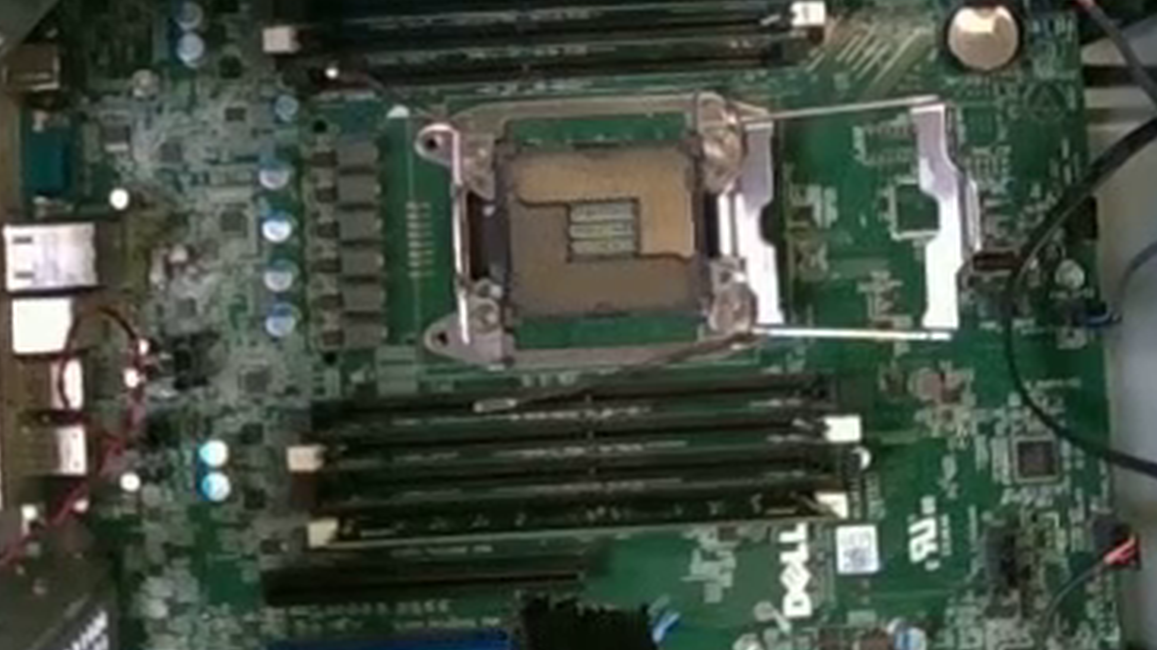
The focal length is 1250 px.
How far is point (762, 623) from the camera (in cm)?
35.2
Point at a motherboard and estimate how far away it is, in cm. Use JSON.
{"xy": [492, 264], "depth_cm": 35.6}
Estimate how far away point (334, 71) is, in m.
0.358
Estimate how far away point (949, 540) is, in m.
0.352
